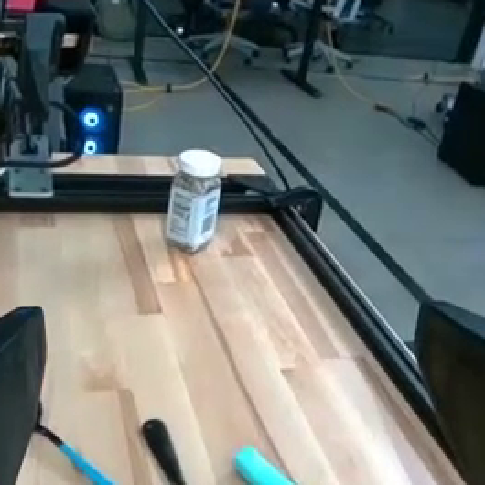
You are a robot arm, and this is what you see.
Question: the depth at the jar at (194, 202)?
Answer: 0.642 metres

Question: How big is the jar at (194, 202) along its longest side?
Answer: 0.110 metres

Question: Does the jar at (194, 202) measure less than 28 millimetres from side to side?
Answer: No

